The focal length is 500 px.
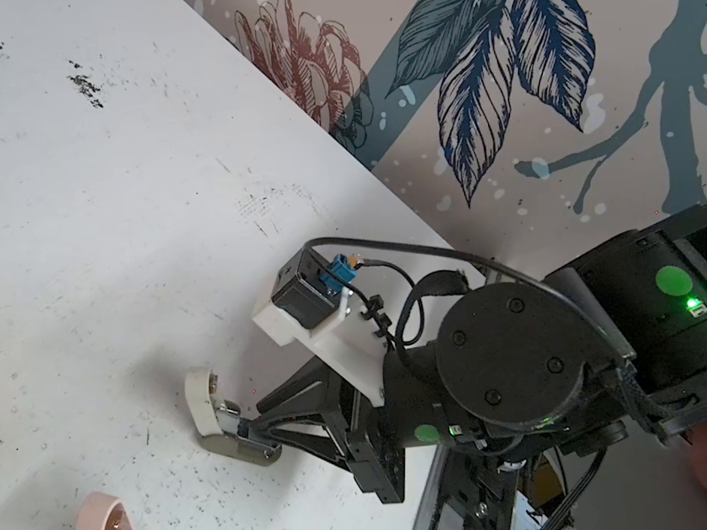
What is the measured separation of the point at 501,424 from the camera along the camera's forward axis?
229mm

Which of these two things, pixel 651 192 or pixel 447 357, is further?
pixel 651 192

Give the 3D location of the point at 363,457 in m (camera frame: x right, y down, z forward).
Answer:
(0.003, 0.103, 0.293)

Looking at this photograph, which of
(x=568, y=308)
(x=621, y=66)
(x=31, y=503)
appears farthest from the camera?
(x=621, y=66)

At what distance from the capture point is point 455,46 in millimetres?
680

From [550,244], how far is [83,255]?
61.7 cm

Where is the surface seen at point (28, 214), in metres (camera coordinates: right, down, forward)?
(-0.261, -0.039, 0.366)

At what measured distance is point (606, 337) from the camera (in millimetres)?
224

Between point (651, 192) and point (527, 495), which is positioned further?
point (651, 192)

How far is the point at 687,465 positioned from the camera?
0.759 meters

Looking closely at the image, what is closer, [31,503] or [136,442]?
[31,503]

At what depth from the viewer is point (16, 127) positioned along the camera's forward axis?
40.5 centimetres

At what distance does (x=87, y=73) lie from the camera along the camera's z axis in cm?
50.2

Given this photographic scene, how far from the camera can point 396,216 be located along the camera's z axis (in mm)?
708

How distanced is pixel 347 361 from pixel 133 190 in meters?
0.280

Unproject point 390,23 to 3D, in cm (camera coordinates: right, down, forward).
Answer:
(4.2, -29.6, 69.1)

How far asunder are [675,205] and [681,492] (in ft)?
1.079

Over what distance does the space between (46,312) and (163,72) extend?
35.4 cm

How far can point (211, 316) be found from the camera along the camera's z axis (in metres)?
0.420

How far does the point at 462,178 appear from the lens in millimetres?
761

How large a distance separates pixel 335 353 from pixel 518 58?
1.663 ft

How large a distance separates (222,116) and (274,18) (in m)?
0.226

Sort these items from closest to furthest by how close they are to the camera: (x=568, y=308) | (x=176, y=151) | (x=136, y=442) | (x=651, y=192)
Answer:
(x=568, y=308) → (x=136, y=442) → (x=176, y=151) → (x=651, y=192)
